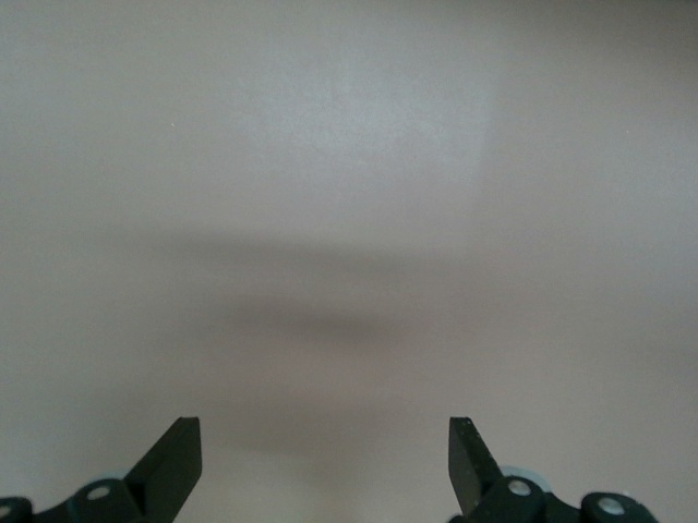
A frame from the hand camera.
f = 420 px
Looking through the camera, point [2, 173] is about 0.504 m away.
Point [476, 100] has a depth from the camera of 0.511 m.
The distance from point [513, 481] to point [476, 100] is 0.492 m.
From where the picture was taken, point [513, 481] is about 0.105 m away.
